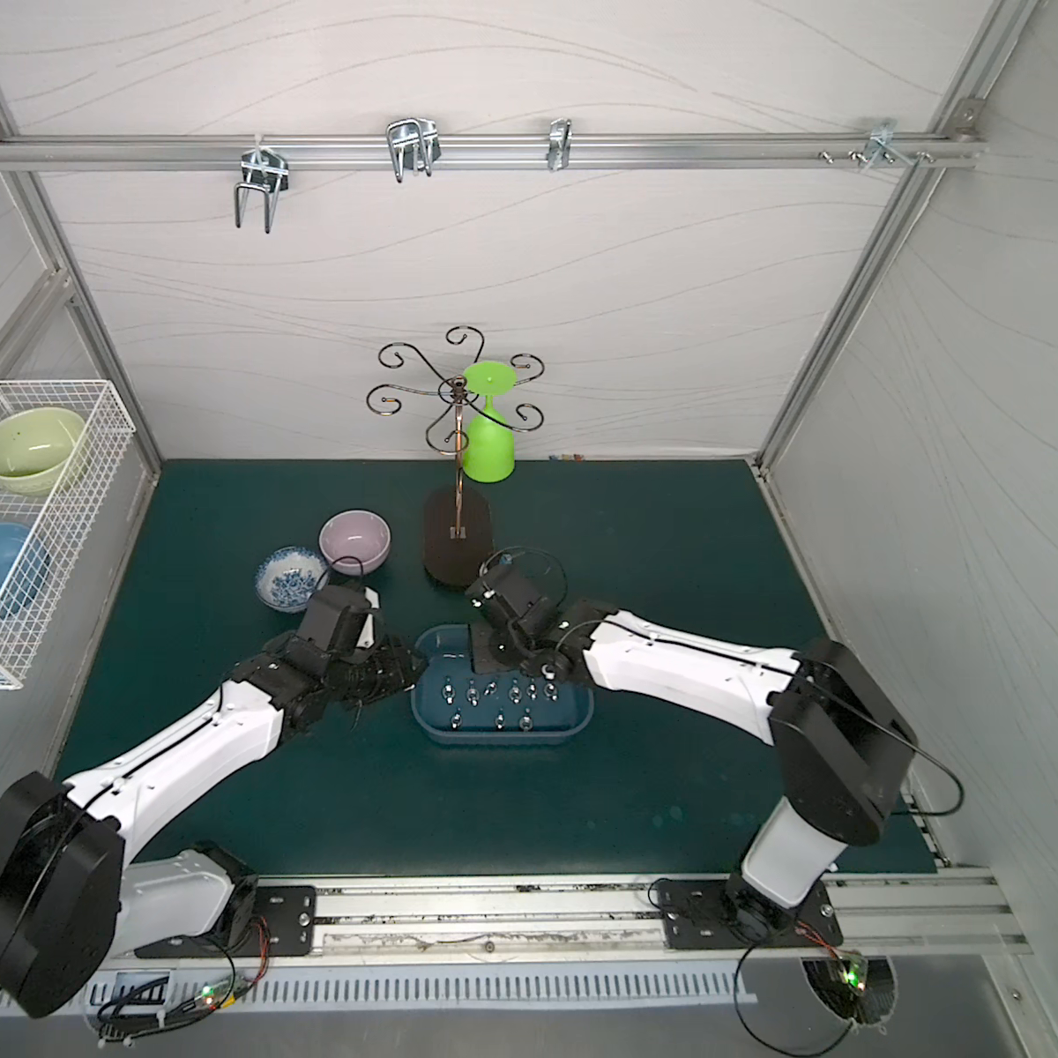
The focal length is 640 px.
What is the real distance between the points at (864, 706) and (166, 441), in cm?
115.2
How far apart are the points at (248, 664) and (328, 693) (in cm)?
8.5
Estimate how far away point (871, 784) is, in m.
0.47
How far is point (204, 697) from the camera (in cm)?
56.4
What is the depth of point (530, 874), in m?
0.78
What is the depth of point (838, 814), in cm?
46.9
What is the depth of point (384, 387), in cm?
85.8
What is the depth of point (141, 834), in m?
0.46
